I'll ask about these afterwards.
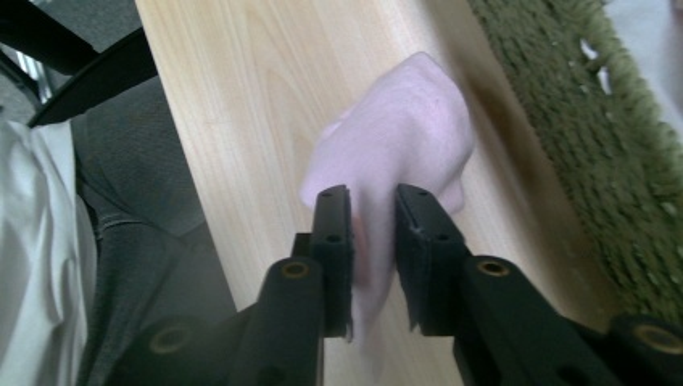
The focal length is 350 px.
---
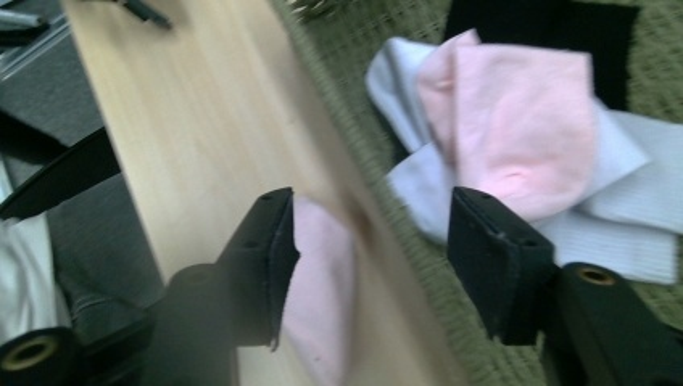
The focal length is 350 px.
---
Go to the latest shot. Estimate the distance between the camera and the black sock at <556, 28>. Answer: 23.0 centimeters
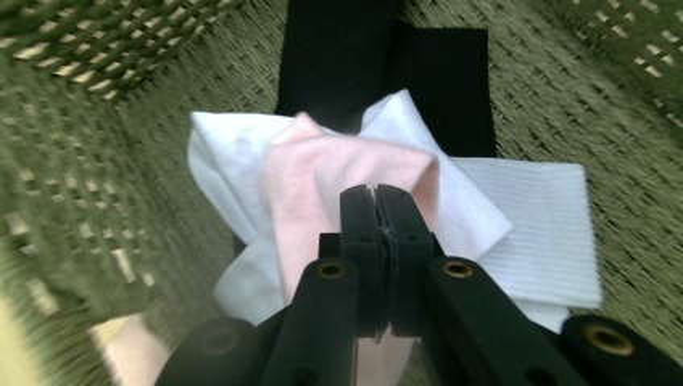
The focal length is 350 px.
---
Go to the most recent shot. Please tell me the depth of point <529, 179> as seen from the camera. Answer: 17.4 centimeters
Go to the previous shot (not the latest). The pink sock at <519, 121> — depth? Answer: 20.6 centimeters
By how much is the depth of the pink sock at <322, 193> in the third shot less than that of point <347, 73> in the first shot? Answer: 3.3 centimeters
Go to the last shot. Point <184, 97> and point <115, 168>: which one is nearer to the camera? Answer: point <115, 168>
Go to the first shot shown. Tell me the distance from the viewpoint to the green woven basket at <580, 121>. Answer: 11.9 centimeters
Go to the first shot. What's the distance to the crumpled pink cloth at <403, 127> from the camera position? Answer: 12.8 centimeters
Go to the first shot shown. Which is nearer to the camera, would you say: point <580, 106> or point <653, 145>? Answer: point <653, 145>
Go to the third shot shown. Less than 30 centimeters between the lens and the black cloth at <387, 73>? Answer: yes
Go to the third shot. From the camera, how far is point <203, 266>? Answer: 19.9 centimeters
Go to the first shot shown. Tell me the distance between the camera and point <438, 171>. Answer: 13.2 centimeters
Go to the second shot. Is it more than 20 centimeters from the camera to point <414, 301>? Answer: yes
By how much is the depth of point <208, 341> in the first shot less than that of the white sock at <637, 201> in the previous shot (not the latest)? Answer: 14.6 centimeters
